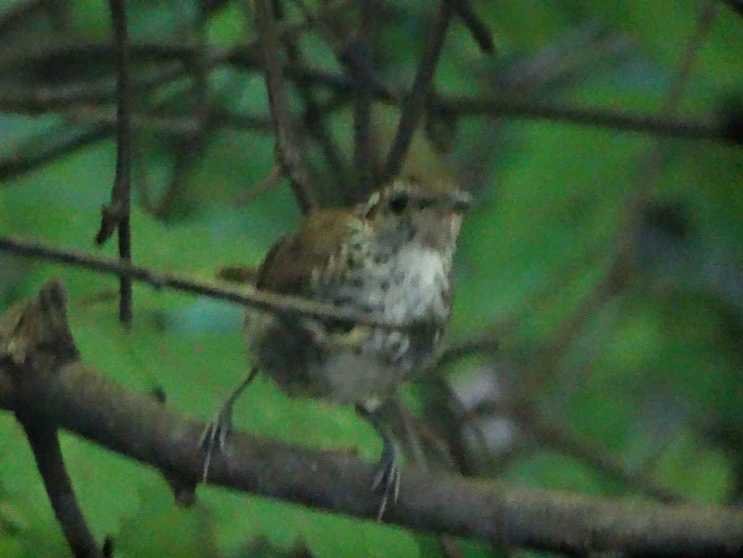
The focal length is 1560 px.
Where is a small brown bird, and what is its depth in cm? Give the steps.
Position in the image: (360, 280)
Opposite edges: (205, 471), (431, 185)
Size in the image = sqrt((431 - 205)^2 + (471 - 185)^2) = 365 px
Physical size ≈ 10.5 cm
Depth = focal length * physical size / size in the image = 1560 * 10.5 / 365 = 44.9 cm
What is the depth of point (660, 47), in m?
0.498
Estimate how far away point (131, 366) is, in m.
0.424
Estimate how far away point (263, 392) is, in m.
0.470
